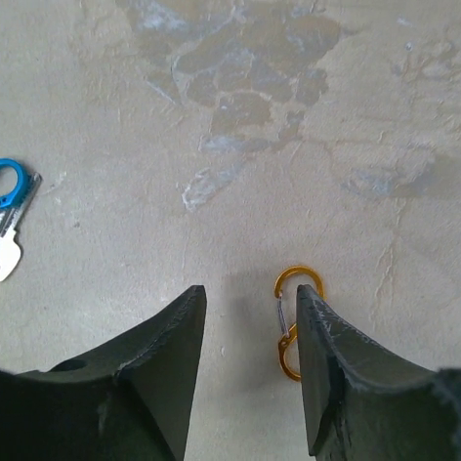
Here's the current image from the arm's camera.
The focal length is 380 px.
Q1. Suppose the blue carabiner near column 9, row 201 leans over sideways onto the orange S-shaped hook near column 289, row 333. Which side of the blue carabiner near column 9, row 201 should be propped, right or left, camera's view?
A1. Right.

Q2. Which side of the blue carabiner near column 9, row 201, right or left from the camera's view, can a gripper come in from sideways with no risk of bumping the orange S-shaped hook near column 289, row 333?
A2. Left.

